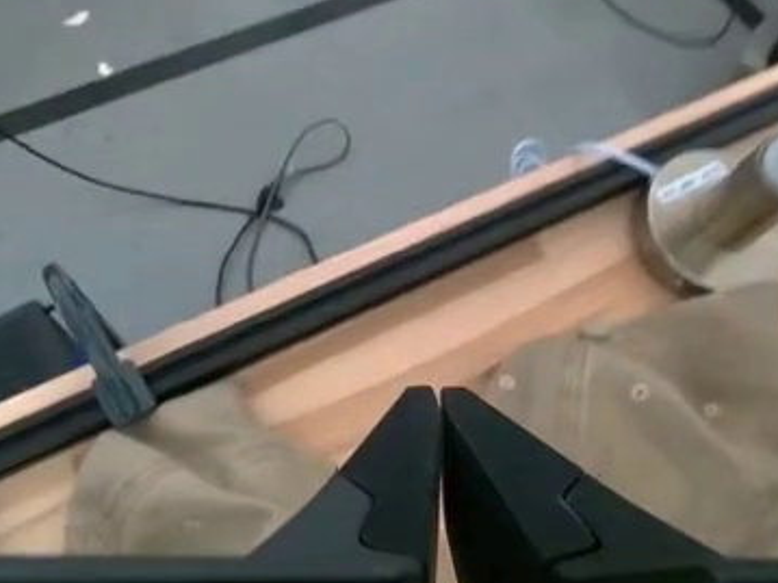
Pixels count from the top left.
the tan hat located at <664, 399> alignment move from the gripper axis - Right: 12.3 cm; down: 10.0 cm.
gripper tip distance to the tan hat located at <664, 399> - 25.2 cm.
